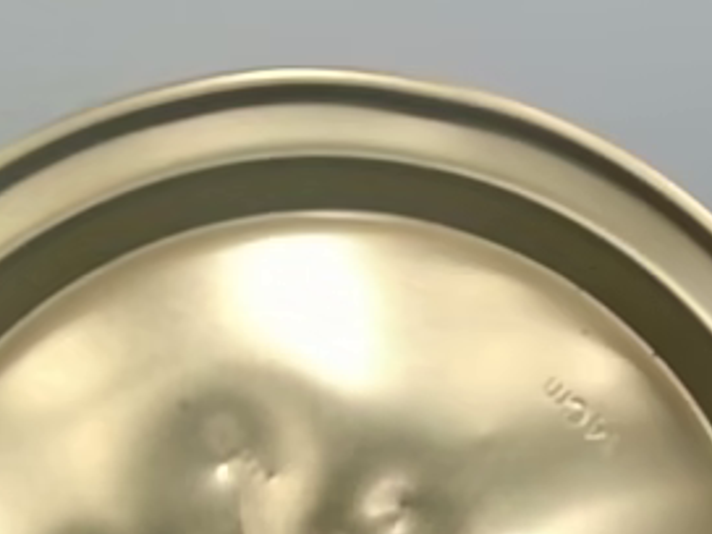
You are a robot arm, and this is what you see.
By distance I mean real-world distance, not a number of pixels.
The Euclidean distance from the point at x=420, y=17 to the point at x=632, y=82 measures 8.9 centimetres.
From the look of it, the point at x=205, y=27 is 41.3 centimetres from the camera.
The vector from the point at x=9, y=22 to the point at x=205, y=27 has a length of 7.2 centimetres.
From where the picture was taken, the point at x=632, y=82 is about 41.5 centimetres away.
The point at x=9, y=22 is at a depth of 41.0 centimetres.
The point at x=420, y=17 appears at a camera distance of 41.6 centimetres.
